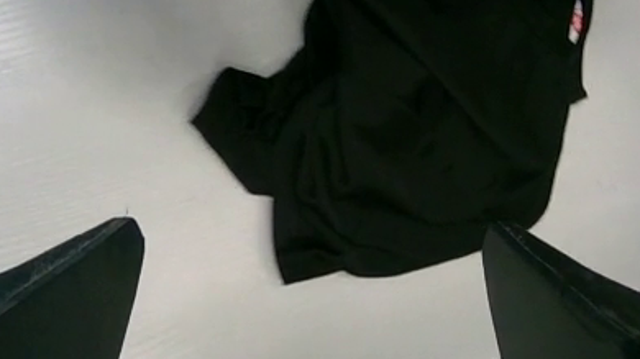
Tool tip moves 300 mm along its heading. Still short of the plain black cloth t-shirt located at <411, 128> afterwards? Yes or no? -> no
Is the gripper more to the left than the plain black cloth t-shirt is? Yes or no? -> yes
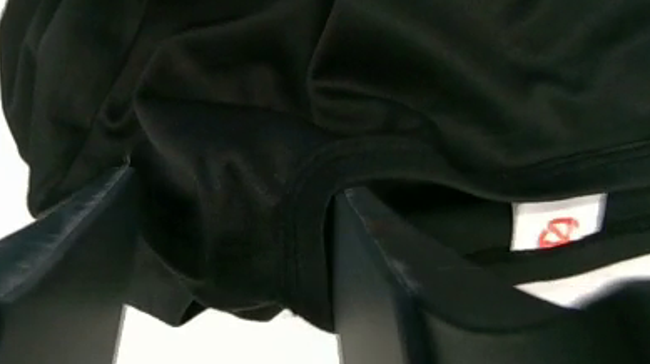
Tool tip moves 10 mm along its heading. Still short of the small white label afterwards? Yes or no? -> yes
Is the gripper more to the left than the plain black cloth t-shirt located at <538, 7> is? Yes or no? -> yes
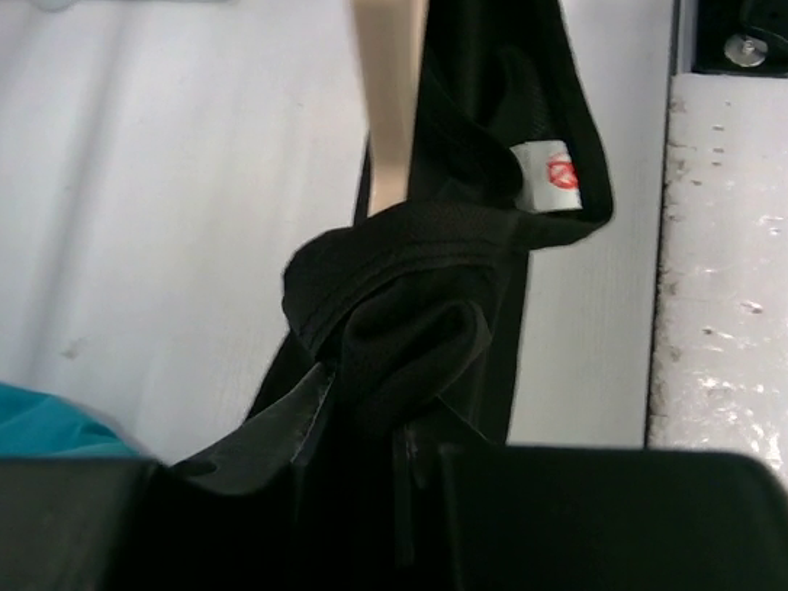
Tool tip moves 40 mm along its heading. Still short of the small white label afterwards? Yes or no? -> yes
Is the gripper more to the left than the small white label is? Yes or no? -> yes
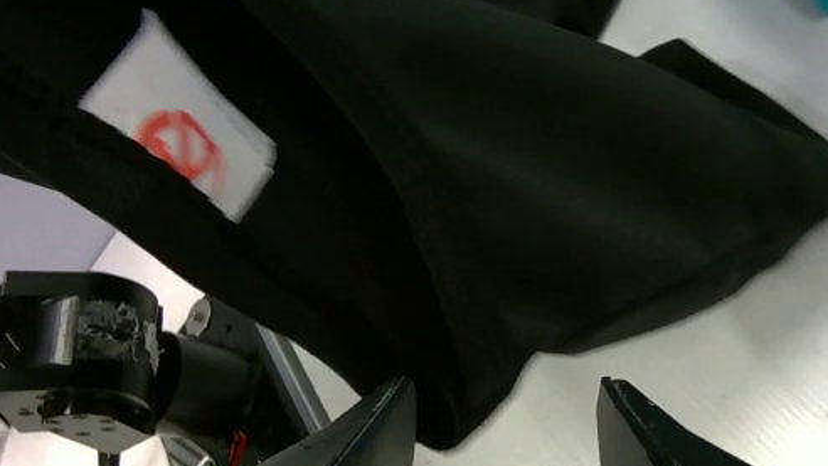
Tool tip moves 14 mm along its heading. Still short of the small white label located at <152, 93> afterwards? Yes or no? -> yes
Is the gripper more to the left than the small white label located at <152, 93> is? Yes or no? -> no
